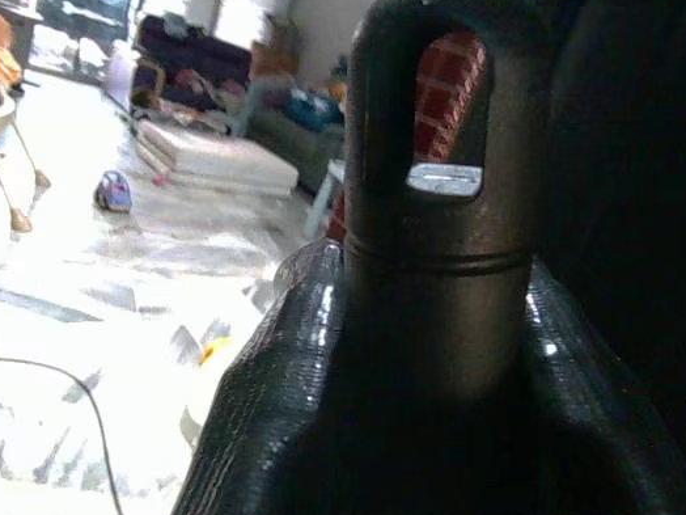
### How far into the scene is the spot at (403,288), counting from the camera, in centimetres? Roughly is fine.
6 centimetres

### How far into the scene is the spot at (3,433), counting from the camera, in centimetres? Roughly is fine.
113 centimetres

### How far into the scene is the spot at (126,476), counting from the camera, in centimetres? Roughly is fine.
113 centimetres

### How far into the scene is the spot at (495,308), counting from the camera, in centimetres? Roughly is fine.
6 centimetres

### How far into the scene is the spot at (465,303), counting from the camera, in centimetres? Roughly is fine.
6 centimetres

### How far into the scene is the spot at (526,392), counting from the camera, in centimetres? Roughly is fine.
6 centimetres

